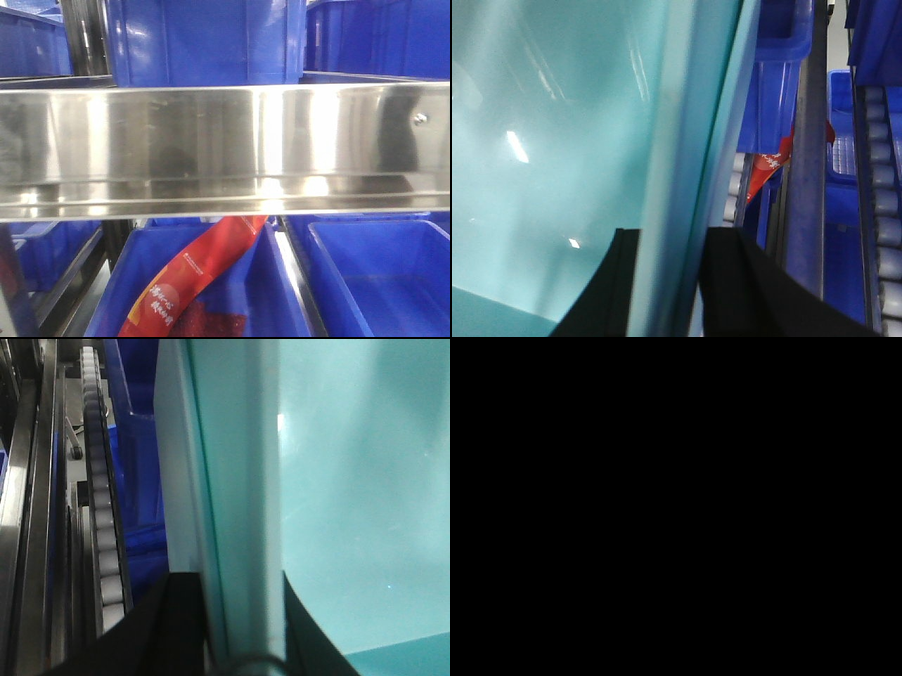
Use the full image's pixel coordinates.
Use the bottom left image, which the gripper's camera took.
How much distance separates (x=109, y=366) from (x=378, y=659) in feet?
1.600

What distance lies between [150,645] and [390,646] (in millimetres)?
207

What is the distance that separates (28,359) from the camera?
658mm

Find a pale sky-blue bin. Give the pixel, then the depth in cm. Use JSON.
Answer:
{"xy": [351, 494], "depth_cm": 19.0}

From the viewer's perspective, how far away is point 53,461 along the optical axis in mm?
483

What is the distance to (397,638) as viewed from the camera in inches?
8.61

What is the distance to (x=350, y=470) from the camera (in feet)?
0.618

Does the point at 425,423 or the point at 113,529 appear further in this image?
the point at 113,529

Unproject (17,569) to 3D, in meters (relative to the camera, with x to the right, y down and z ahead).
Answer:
(-0.211, 0.082, 0.370)

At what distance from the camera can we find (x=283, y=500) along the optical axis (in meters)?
0.206

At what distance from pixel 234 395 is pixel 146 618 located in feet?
0.175

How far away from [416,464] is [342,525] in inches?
2.56

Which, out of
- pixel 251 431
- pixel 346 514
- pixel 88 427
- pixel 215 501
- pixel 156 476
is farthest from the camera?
pixel 88 427

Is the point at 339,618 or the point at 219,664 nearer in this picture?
the point at 219,664

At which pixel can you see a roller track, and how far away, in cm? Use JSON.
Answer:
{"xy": [102, 515], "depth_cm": 46.6}

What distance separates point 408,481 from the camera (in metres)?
0.207

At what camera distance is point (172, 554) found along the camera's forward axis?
7.42 inches

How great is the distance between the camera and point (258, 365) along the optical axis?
2.50 inches

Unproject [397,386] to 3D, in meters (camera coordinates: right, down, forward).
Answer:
(0.103, -0.061, 0.200)
